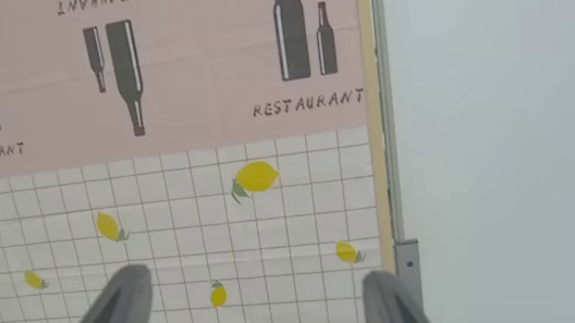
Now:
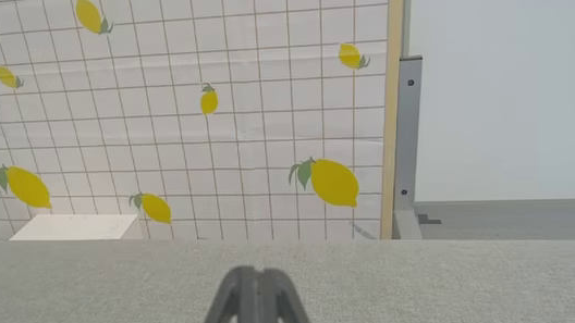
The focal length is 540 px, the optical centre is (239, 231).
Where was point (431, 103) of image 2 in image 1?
[435, 281]
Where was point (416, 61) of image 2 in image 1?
[413, 244]
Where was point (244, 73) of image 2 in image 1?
[249, 270]
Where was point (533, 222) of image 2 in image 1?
out of view
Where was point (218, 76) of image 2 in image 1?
[226, 274]
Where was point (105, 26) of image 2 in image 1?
[122, 235]
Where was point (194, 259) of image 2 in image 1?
out of view
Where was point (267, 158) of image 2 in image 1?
out of view
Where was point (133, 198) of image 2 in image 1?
out of view
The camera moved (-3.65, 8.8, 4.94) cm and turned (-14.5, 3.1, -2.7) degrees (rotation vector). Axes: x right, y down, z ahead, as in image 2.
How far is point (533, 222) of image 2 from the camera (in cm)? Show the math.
Same point in image 1: out of view, so can't triangulate
Estimated depth ≈ 110.2 cm
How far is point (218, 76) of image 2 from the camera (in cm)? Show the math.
Same point in image 1: (226, 274)
Lens distortion: small
Corrected for the turn = (226, 274) rotated by (14.5, -3.1, 2.7) degrees = (197, 135)
Shift in y = 135 - 76 = 59 px
Pixels from centre = 135 - 231 = -96 px
Depth = (focal length × move down - pixels from centre × move ahead) / shift = (540 × 8.8 - (-96) × 4.94) / 59 = (4752 - (-474.24)) / 59 = 5226.24 / 59 = 88.6 cm
